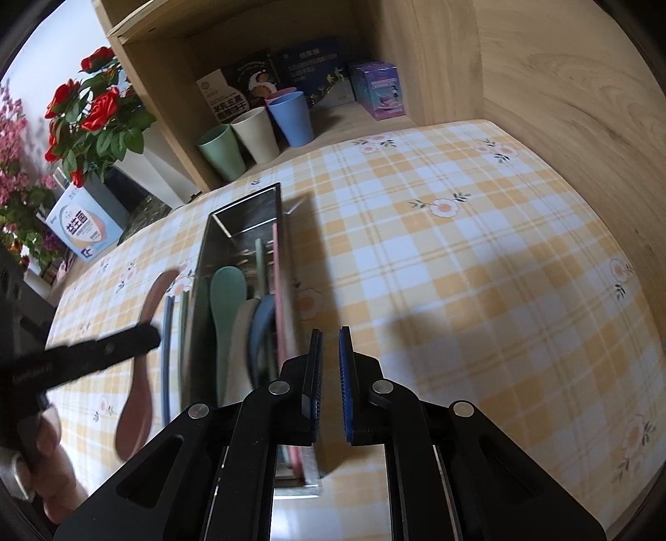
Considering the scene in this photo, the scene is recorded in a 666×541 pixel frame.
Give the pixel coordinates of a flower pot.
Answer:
[96, 121]

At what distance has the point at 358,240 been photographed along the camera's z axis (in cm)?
24.1

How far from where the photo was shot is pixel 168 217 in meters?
0.414

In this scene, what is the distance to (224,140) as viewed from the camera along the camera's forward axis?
0.382 meters

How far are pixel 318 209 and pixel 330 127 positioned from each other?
0.310 metres

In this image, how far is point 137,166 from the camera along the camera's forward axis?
1.140ft

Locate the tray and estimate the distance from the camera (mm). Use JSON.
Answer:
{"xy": [246, 207], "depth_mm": 281}

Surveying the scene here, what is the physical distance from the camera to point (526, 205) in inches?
8.16

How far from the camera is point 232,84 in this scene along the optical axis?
0.421 metres

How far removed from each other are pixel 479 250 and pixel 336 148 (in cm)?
27.5

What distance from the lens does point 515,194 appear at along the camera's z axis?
8.64 inches

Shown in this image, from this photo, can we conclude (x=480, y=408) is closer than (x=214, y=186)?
Yes

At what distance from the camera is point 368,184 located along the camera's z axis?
28.8cm

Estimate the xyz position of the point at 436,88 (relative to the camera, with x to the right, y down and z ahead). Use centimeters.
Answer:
(17.7, -31.1, 30.9)

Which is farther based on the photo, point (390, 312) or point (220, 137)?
point (220, 137)

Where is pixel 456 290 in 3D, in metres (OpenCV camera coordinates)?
(0.101, 0.011, 0.183)

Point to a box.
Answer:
(83, 224)

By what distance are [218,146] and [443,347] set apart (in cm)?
45.0

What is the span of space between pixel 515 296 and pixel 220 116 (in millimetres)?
644

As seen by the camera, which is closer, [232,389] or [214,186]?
[232,389]
